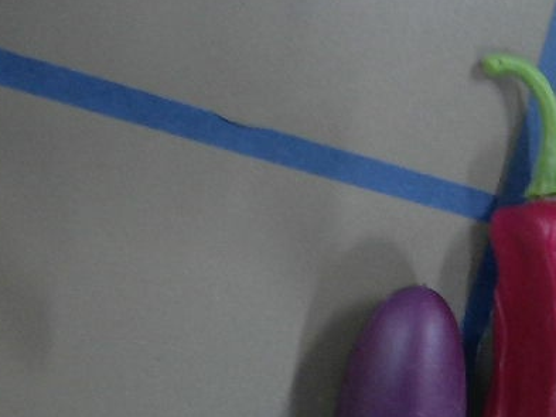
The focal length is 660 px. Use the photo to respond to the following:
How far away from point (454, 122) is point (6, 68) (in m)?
0.139

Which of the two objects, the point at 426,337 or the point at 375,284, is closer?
the point at 426,337

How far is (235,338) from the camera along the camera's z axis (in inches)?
8.19

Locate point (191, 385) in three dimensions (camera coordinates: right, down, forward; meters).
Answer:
(-0.027, 0.055, 0.207)

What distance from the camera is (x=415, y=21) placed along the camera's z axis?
0.685 ft

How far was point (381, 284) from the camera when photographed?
0.708 feet

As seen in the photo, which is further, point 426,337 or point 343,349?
point 343,349

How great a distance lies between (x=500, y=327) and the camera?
21.5cm

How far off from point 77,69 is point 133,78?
0.053ft

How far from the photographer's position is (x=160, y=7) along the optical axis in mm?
193

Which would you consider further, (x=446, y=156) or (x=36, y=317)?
(x=446, y=156)

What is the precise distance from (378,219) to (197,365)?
2.91 inches

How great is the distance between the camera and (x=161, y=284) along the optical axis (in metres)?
0.202

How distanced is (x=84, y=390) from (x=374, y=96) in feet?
0.420

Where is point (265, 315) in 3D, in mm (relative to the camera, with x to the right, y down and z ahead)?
(-4, 34, 209)

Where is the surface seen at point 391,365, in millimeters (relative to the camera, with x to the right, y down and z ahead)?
(33, 45, 190)

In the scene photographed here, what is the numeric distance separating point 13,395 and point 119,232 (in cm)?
5.8

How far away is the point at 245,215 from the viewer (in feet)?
0.671

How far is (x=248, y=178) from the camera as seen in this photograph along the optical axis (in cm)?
20.3

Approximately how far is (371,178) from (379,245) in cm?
2.2

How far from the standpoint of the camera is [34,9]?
7.32 inches
